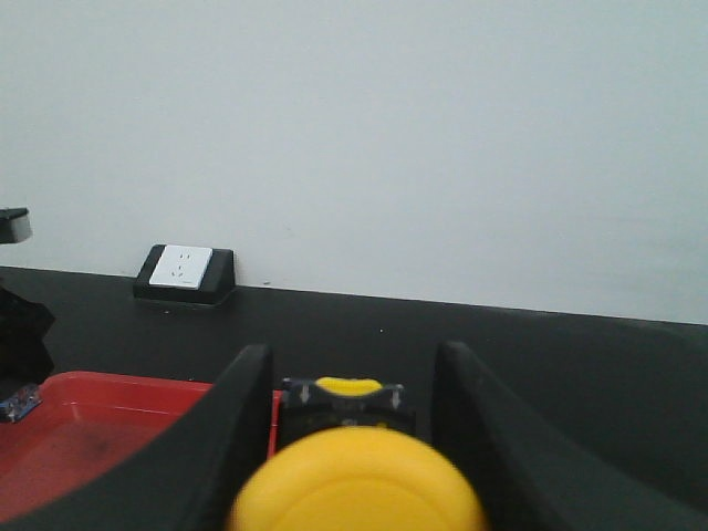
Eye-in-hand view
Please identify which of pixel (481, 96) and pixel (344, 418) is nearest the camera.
Pixel (344, 418), I think.
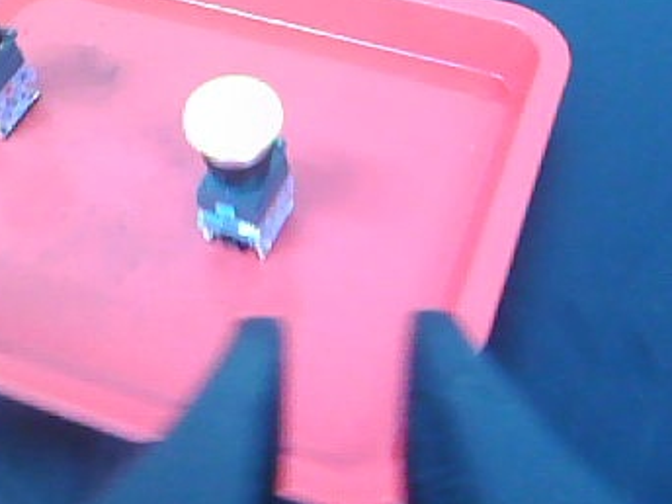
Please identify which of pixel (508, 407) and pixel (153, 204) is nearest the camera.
Pixel (508, 407), I think.
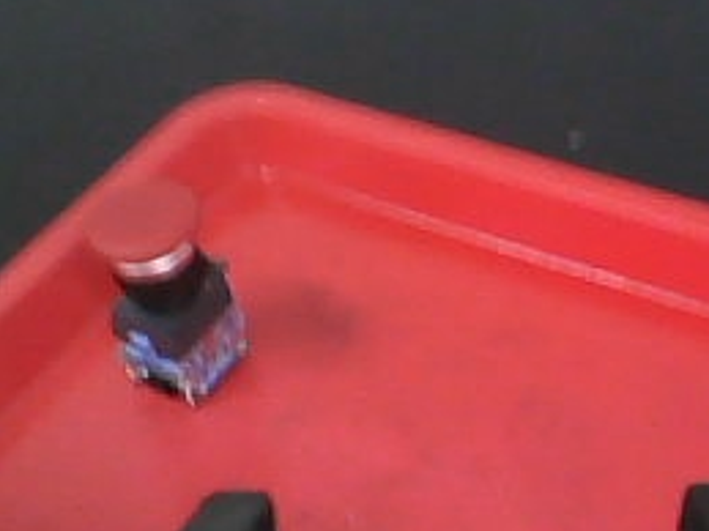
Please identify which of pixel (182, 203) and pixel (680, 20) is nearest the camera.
Pixel (182, 203), I think.
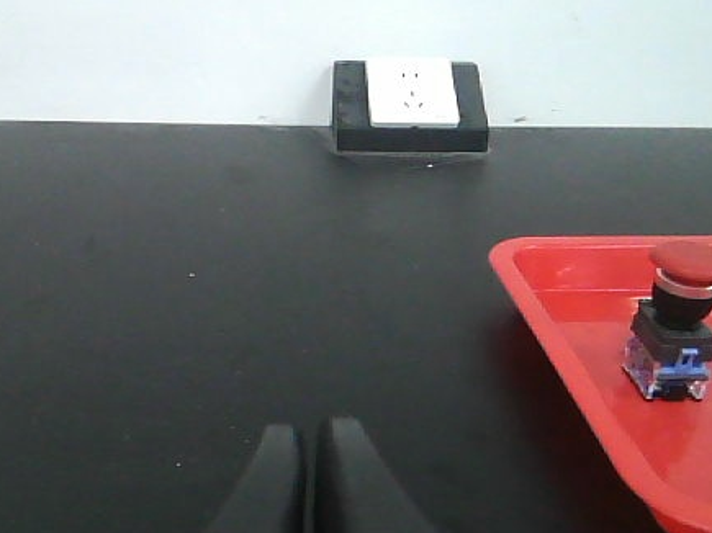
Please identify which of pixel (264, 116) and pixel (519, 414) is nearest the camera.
Pixel (519, 414), I think.
